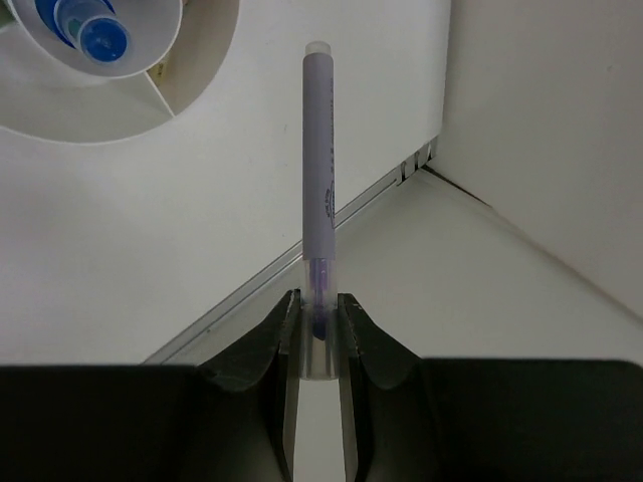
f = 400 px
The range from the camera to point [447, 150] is 25.0 inches.
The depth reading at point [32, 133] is 7.3 inches.
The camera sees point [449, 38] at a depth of 19.2 inches.
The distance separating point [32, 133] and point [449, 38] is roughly 18.5 inches.
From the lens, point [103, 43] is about 5.8 inches away.
